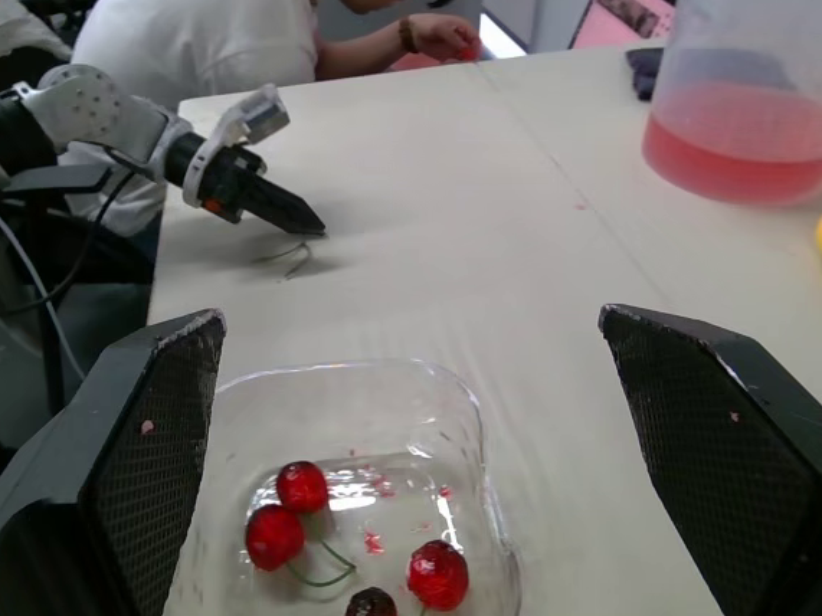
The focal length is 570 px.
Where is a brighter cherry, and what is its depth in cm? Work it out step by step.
Location: (439, 577)
Edge pixels: (418, 597), (459, 555)
Span in the image = √((459 − 418)² + (597 − 555)²) = 59 px
True span ≈ 2.8 cm
Depth = focal length × true span / span in the image = 570 × 2.8 / 59 = 27.1 cm
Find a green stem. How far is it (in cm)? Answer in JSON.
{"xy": [317, 585], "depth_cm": 29.1}
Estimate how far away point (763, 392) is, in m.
0.066
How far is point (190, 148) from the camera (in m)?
0.466
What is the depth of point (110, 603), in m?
0.062
